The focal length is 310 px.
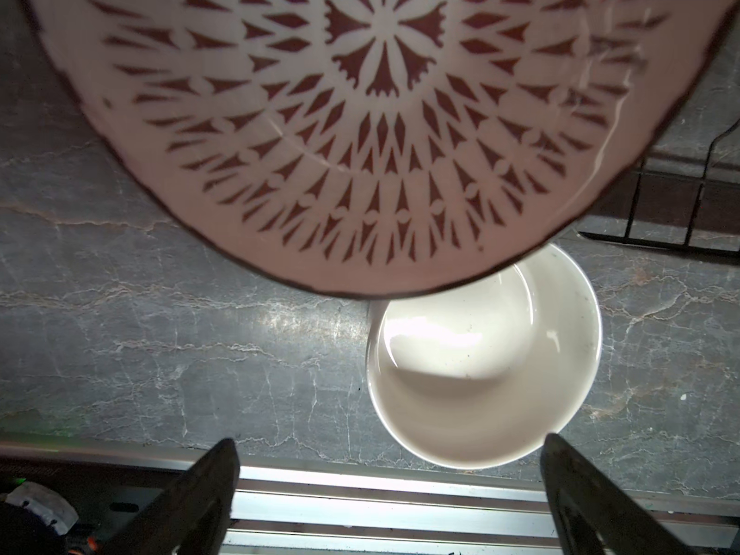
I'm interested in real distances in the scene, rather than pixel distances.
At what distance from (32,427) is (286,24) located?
24.4 centimetres

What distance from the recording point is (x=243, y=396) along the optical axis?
191 millimetres

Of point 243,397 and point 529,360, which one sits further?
point 243,397

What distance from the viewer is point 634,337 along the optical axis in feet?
0.639

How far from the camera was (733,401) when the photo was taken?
211 mm

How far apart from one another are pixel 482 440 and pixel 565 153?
0.462 ft

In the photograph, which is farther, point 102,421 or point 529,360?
point 102,421

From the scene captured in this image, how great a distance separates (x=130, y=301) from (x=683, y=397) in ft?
1.177

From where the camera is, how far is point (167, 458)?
20.0 centimetres

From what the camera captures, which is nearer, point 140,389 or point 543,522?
point 140,389

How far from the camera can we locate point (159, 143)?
0.068 meters

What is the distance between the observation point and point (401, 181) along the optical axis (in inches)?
3.37

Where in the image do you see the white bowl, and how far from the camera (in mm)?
(482, 366), 186 mm

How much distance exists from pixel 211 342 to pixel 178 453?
2.92 inches

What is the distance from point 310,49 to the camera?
87 millimetres

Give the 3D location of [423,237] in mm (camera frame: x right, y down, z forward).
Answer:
(14, -9, 76)

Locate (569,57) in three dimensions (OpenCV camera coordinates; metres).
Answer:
(0.045, -0.046, 0.066)

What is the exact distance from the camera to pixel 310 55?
0.286ft
